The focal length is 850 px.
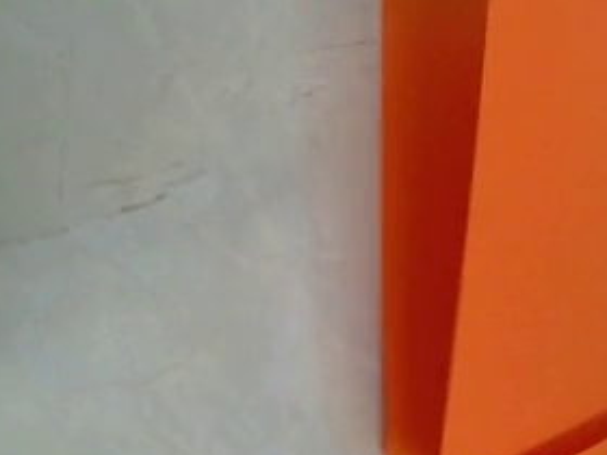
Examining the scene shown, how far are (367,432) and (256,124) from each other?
65 mm

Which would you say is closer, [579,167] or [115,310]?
[115,310]

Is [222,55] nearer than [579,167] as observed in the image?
Yes

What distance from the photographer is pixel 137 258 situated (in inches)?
5.17

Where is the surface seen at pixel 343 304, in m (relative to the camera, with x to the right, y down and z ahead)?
(0.008, 0.014, 0.158)

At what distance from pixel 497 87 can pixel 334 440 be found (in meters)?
0.072

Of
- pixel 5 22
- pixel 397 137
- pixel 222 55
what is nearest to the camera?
pixel 5 22

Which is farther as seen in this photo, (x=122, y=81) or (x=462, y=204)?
(x=462, y=204)

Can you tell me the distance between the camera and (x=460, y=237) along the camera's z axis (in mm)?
172

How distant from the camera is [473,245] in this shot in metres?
0.156

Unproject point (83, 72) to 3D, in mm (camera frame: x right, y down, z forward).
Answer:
(-31, -22, 124)

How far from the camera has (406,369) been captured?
0.169 metres

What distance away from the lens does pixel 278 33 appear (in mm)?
143

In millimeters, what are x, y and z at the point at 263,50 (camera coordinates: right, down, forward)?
(-6, -29, 141)

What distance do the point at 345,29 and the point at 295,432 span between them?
2.86 inches

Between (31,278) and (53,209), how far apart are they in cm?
1.0

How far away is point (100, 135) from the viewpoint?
0.413 feet

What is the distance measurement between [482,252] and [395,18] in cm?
4.6

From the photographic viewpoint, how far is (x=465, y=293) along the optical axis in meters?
0.157

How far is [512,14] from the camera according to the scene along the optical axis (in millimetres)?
150

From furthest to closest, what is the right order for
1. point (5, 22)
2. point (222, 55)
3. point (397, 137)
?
1. point (397, 137)
2. point (222, 55)
3. point (5, 22)

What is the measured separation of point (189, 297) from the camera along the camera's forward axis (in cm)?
13.8
